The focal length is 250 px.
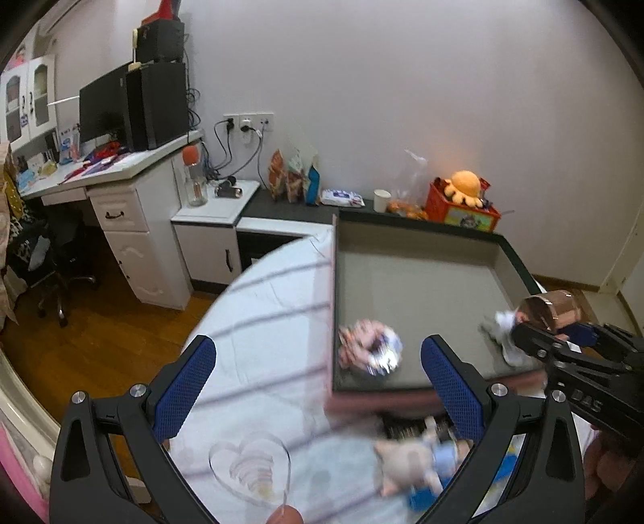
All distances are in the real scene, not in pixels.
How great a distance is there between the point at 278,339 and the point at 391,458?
0.500 ft

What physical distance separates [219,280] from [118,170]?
2.273 ft

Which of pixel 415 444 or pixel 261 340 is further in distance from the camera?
pixel 261 340

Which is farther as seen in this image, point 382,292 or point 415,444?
point 382,292

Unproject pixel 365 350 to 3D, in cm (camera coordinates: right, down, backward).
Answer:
(4.3, 7.3, -20.5)

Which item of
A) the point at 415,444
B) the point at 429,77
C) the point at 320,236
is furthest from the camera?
the point at 429,77

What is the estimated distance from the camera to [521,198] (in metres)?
1.03

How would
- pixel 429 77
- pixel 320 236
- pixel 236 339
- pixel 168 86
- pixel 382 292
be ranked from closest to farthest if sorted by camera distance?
pixel 236 339, pixel 382 292, pixel 320 236, pixel 168 86, pixel 429 77

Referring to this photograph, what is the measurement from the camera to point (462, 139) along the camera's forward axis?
0.92 m

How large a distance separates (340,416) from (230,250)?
36.16 inches

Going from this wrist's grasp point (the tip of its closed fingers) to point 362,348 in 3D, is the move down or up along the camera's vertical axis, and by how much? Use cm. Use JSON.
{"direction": "down", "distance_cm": 3.8}

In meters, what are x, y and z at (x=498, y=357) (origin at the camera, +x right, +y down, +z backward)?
(0.214, 0.108, -0.218)

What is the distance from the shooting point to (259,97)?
2.988 ft

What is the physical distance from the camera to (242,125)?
3.212 ft

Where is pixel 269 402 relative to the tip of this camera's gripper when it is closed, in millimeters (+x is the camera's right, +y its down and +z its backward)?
(-40, 81, -55)

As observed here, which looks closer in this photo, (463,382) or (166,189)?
(463,382)

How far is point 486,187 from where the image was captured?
38.97 inches

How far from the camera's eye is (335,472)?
0.468 ft

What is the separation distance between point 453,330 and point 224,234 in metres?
0.89

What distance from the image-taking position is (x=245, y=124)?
0.98 meters

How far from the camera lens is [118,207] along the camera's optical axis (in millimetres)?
689

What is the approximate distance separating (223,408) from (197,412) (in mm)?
25

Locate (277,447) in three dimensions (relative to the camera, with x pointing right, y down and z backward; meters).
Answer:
(-0.030, 0.143, -0.156)

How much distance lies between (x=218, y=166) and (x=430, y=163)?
1.04m

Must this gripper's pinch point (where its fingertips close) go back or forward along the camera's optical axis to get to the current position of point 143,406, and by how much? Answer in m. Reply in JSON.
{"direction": "back", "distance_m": 0.075}

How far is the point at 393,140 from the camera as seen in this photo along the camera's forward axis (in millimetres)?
981

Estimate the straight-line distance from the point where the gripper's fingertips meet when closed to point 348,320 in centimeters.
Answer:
13.3
